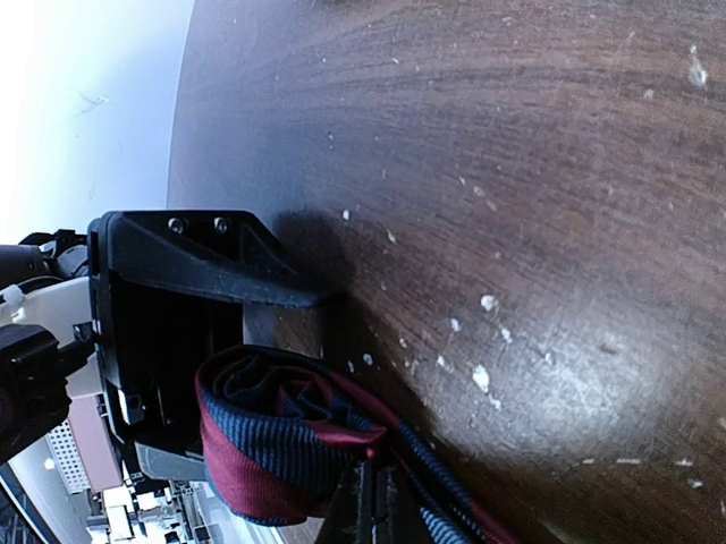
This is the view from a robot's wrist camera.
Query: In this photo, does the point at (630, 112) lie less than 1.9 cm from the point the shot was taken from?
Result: nope
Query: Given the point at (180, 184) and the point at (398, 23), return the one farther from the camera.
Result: The point at (180, 184) sits farther back.
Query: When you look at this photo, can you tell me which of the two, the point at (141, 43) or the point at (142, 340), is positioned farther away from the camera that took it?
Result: Looks like the point at (141, 43).
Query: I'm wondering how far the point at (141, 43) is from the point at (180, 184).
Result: They're about 31.6 cm apart.
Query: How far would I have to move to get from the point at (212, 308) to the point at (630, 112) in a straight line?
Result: Roughly 16.1 cm in a straight line.
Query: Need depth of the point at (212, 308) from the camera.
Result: The camera is 15.8 cm from the point at (212, 308).
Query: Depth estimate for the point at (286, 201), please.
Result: Approximately 14.7 cm.
